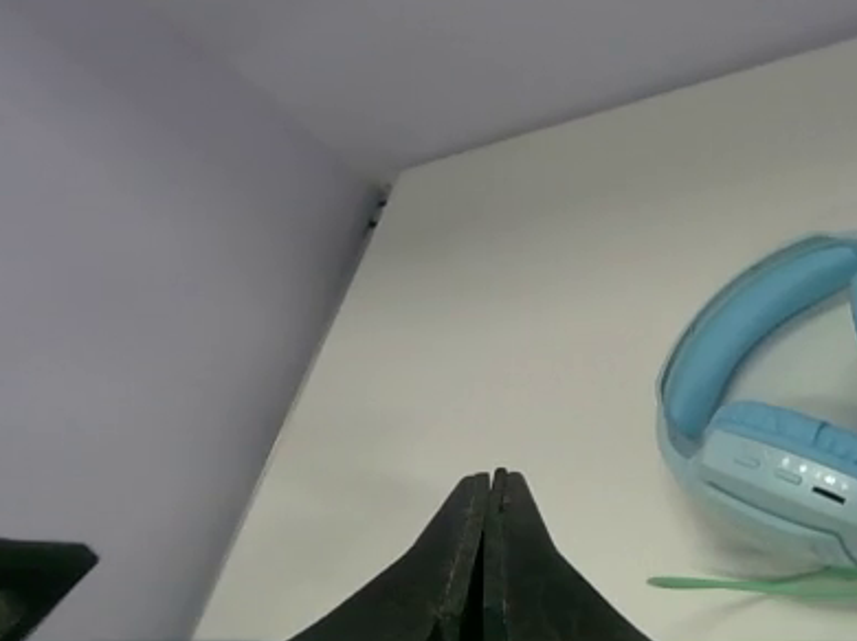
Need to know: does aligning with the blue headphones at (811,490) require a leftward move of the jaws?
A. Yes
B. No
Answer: B. No
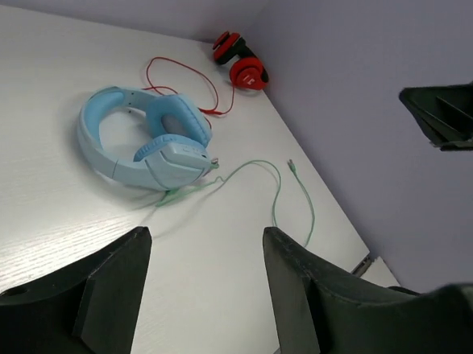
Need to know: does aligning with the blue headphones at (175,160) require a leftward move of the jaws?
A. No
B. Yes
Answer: B. Yes
